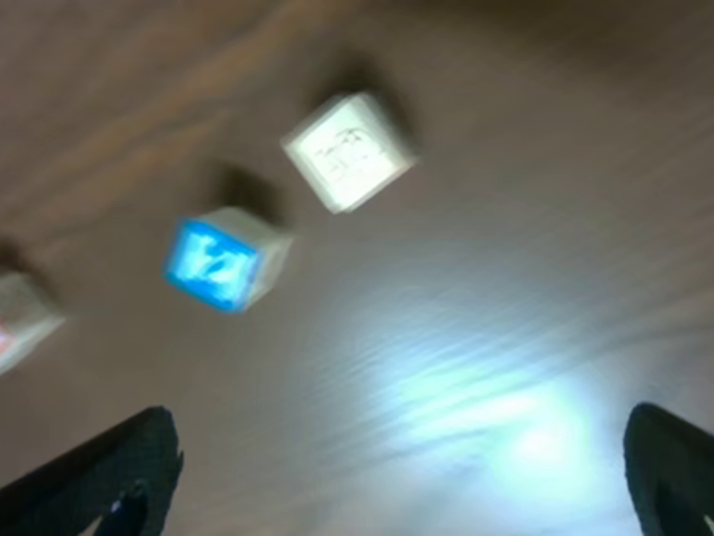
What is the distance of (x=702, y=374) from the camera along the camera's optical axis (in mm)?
189

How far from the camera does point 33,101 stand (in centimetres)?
22.7

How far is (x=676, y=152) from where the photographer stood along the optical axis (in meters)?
0.17

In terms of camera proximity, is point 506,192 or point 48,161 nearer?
point 506,192

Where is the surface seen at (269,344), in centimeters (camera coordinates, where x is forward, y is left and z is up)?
(23.4, 4.1, -3.6)

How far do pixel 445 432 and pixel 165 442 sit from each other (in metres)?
0.16

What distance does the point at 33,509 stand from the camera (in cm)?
6.7

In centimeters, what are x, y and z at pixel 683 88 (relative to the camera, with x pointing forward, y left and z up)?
(16.3, -11.7, 6.4)

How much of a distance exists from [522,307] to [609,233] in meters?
0.04

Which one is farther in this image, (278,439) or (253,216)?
(278,439)

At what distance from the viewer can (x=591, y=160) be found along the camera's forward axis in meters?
0.18

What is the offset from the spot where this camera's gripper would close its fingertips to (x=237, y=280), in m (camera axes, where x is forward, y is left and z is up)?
(0.097, 0.053, 0.030)

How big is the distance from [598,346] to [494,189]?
80 mm

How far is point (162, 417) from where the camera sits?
0.315 feet

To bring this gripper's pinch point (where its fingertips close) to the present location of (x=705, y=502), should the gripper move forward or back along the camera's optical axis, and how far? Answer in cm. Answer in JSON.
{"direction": "back", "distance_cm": 3.2}

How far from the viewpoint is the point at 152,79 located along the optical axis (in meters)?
0.21

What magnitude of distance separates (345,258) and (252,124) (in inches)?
2.70

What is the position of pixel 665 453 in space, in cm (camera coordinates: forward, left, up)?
(7.4, -5.0, -3.0)

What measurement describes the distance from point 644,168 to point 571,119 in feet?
0.11

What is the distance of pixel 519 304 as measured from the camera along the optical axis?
0.20 meters

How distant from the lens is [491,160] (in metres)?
0.19

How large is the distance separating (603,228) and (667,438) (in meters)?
0.12

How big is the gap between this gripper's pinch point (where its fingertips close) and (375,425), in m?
0.14

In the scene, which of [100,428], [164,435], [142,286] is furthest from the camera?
[100,428]

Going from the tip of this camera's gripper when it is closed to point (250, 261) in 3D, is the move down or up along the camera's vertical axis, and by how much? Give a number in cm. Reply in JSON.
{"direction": "up", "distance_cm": 3.7}

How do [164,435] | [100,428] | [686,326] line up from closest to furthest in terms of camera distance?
1. [164,435]
2. [686,326]
3. [100,428]

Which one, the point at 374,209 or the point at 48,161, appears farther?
the point at 48,161
